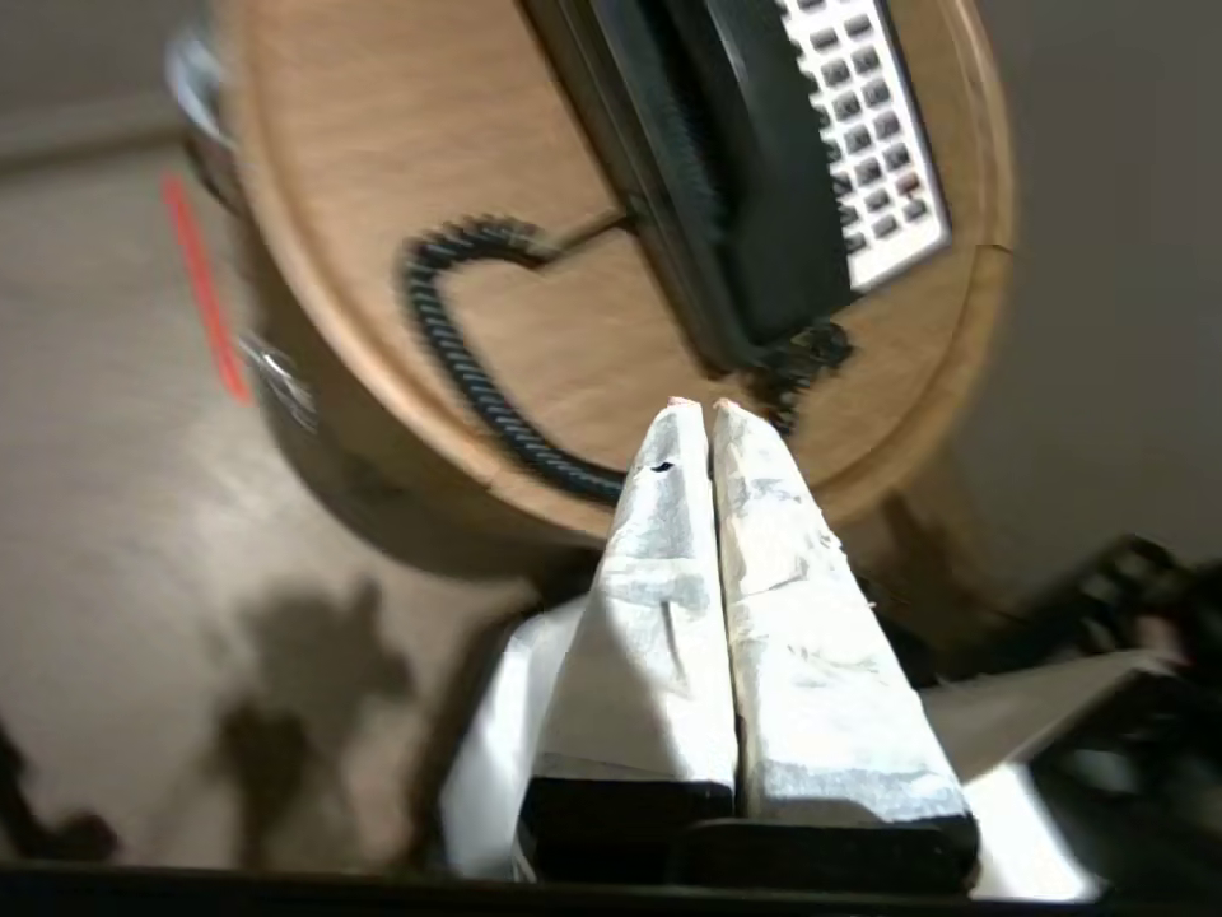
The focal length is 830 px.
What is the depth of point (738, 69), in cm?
29.6
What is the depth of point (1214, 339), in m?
0.841
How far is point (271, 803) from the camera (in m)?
0.832
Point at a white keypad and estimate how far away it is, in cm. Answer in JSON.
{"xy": [895, 220], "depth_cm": 37.8}
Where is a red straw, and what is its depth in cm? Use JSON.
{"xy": [187, 231], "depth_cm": 82.9}
